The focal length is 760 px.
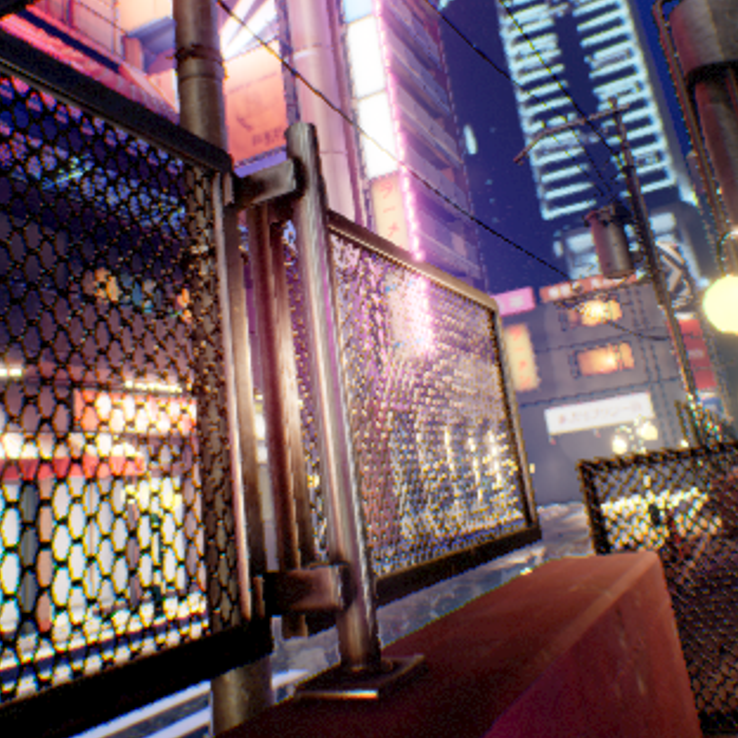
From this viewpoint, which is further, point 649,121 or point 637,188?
point 649,121

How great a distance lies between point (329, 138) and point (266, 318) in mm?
26243

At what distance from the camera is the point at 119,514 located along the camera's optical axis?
1440 mm

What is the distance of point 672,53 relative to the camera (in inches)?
552

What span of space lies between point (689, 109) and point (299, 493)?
47.4 ft

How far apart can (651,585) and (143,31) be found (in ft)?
103

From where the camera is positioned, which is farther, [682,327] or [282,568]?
[682,327]

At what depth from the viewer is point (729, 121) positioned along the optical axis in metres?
13.0

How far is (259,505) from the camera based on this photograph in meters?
1.78

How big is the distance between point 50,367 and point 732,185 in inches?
482

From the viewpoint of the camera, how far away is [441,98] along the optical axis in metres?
39.8

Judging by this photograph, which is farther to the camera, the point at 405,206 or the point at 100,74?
the point at 405,206

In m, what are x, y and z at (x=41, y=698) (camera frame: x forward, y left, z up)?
(1.21, 0.48, -0.47)

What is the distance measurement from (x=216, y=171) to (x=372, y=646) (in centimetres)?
114

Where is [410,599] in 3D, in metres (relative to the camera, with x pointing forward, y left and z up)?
(13.05, -0.66, -3.55)

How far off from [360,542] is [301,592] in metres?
0.16

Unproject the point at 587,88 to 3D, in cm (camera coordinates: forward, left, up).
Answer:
(7590, -2308, 2977)

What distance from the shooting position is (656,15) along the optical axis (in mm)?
14162

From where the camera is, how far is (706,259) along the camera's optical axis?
230 ft

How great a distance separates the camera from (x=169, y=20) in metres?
28.4

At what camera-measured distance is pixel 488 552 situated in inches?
121

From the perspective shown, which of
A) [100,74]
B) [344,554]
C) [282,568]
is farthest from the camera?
[100,74]

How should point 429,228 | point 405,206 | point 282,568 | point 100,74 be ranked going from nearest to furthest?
point 282,568
point 100,74
point 405,206
point 429,228
